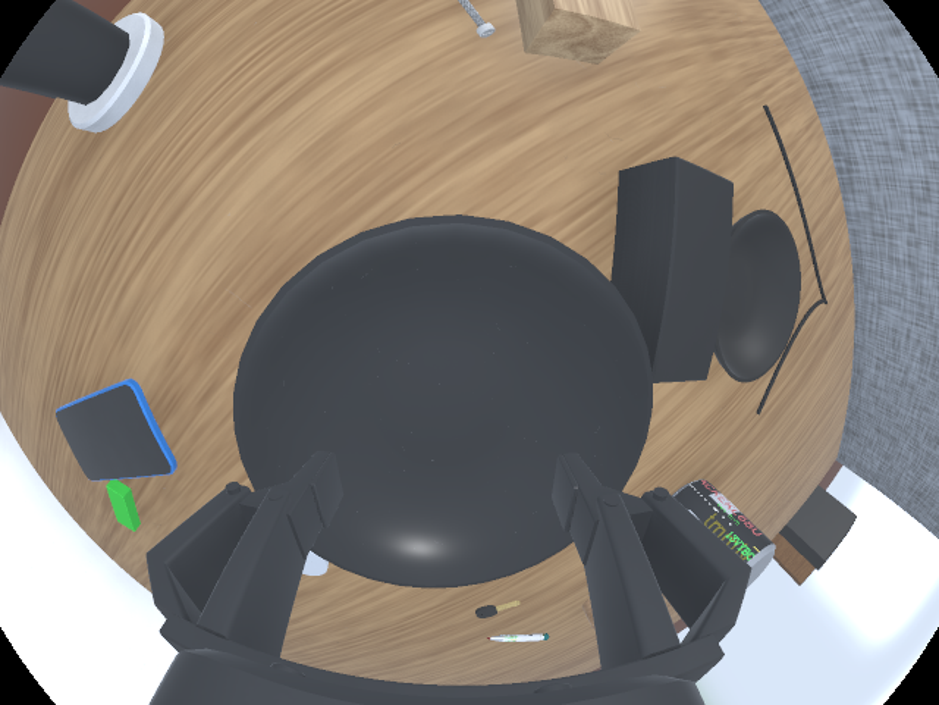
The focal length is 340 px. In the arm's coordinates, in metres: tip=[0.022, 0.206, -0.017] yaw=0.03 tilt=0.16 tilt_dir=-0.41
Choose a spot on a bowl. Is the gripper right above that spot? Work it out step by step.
Bowl: at (443, 394)
Spot straight below the gripper: (431, 383)
Error right in the image ≈ 0.006 m
Error up in the image ≈ -0.006 m
Image right, in the arm's axes = (cos(yaw), sin(yaw)) = (cos(0.03), sin(0.03)) = (1.000, 0.030)
Image up, in the arm's axes = (-sin(yaw), cos(yaw)) = (-0.030, 1.000)
Move = error right × image right + error up × image up = 0.006 × (1.000, 0.030) + (-0.006) × (-0.030, 1.000) = (0.006, -0.006) m
Target = tip + move = (0.022, 0.206) + (0.006, -0.006) = (0.028, 0.200) m
Distance to move = √(0.006² + (-0.006)²) = 0.008 m
Lined up (within 0.02 m)? 0.008 < 0.02, so yes
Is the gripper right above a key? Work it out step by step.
Key: at (493, 610)
Spot straight below the gripper: (431, 383)
Error right in the image ≈ 0.045 m
Error up in the image ≈ -0.251 m
Image right, in the arm's axes = (cos(yaw), sin(yaw)) = (cos(0.03), sin(0.03)) = (1.000, 0.030)
Image up, in the arm's axes = (-sin(yaw), cos(yaw)) = (-0.030, 1.000)
Move = error right × image right + error up × image up = 0.045 × (1.000, 0.030) + (-0.251) × (-0.030, 1.000) = (0.053, -0.250) m
Target = tip + move = (0.022, 0.206) + (0.053, -0.250) = (0.075, -0.044) m
Distance to move = √(0.053² + (-0.250)²) = 0.256 m
Lined up (within 0.02 m)? 0.256 ≥ 0.02, so no
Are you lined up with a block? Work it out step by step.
Block: at (674, 260)
Spot straight below the gripper: (431, 383)
Error right in the image ≈ 0.106 m
Error up in the image ≈ 0.072 m
Image right, in the arm's axes = (cos(yaw), sin(yaw)) = (cos(0.03), sin(0.03)) = (1.000, 0.030)
Image up, in the arm's axes = (-sin(yaw), cos(yaw)) = (-0.030, 1.000)
Move = error right × image right + error up × image up = 0.106 × (1.000, 0.030) + 0.072 × (-0.030, 1.000) = (0.104, 0.075) m
Target = tip + move = (0.022, 0.206) + (0.104, 0.075) = (0.126, 0.281) m
Distance to move = √(0.104² + 0.075²) = 0.128 m
Lined up (within 0.02 m)? 0.128 ≥ 0.02, so no
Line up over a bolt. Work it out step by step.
Bolt: at (479, 22)
Spot straight below the gripper: (431, 383)
Error right in the image ≈ 0.025 m
Error up in the image ≈ 0.203 m
Image right, in the arm's axes = (cos(yaw), sin(yaw)) = (cos(0.03), sin(0.03)) = (1.000, 0.030)
Image up, in the arm's axes = (-sin(yaw), cos(yaw)) = (-0.030, 1.000)
Move = error right × image right + error up × image up = 0.025 × (1.000, 0.030) + 0.203 × (-0.030, 1.000) = (0.019, 0.204) m
Target = tip + move = (0.022, 0.206) + (0.019, 0.204) = (0.041, 0.410) m
Distance to move = √(0.019² + 0.204²) = 0.205 m
Already lined up (within 0.02 m)? 0.205 ≥ 0.02, so no
